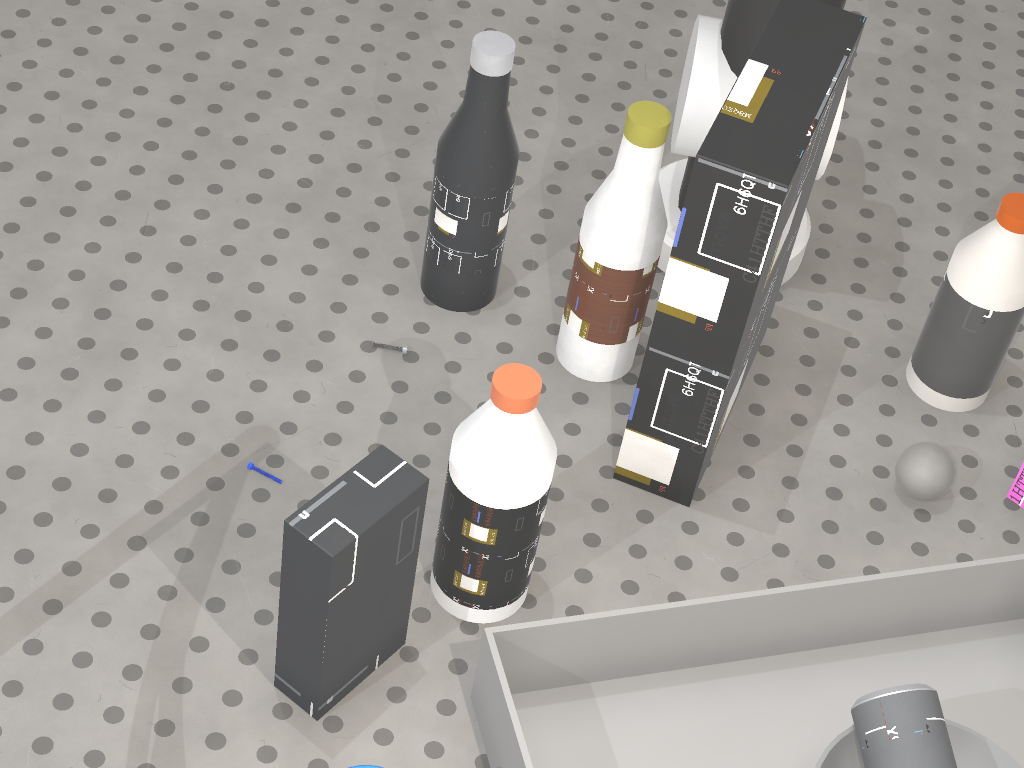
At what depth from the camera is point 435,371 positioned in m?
1.368

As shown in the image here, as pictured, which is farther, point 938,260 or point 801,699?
point 938,260

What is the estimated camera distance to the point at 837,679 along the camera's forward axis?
3.992 feet

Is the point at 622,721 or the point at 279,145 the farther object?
the point at 279,145

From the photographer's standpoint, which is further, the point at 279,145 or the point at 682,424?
the point at 279,145

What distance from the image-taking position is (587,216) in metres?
1.295

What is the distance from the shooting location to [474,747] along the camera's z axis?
45.21 inches

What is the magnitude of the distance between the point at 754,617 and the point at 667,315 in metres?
0.203

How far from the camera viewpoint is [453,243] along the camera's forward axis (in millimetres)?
1367

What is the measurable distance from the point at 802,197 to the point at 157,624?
520 millimetres

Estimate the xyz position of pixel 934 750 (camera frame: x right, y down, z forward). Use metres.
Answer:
(0.249, 0.216, 1.082)

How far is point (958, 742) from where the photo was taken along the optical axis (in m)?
1.150

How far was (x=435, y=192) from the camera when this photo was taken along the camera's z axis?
1.352 metres

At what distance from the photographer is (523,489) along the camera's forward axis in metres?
1.120

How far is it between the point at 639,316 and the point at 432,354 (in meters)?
0.159

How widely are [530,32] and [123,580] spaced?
71.0 centimetres

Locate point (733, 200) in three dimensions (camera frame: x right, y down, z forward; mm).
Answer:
(134, -111, 1114)
